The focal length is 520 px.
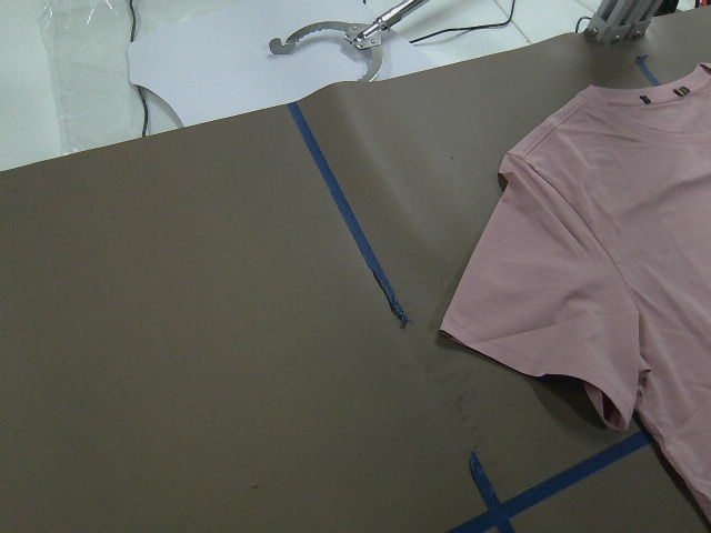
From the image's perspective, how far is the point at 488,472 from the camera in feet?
1.185

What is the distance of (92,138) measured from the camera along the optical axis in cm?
59.2

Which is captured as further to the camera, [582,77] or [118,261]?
[582,77]

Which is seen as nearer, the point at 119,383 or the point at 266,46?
the point at 119,383

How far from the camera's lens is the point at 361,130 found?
49.9cm

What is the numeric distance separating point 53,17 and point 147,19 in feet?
0.391

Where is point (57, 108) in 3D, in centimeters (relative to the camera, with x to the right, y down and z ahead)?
(-35.3, -19.1, 60.9)

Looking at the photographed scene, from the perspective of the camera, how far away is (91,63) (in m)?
0.647

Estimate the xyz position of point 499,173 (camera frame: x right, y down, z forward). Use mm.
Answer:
(136, -91, 492)

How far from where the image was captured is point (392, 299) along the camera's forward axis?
417 millimetres

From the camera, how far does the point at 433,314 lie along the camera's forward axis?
16.34 inches

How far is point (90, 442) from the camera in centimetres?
34.6

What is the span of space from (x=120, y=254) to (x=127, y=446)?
151 millimetres

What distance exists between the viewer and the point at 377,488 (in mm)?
350

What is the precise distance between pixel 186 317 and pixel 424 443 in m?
0.200

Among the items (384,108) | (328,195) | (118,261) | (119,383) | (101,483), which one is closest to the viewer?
(101,483)

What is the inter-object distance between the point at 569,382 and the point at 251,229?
0.928 ft

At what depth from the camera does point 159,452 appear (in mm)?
347

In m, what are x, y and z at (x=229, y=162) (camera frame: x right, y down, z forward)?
(-0.114, -0.097, 0.466)

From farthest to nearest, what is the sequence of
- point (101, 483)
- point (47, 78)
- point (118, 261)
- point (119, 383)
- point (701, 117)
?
point (47, 78), point (701, 117), point (118, 261), point (119, 383), point (101, 483)

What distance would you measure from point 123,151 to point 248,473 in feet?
0.984

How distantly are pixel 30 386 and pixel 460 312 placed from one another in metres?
0.320

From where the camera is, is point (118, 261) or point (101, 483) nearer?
point (101, 483)
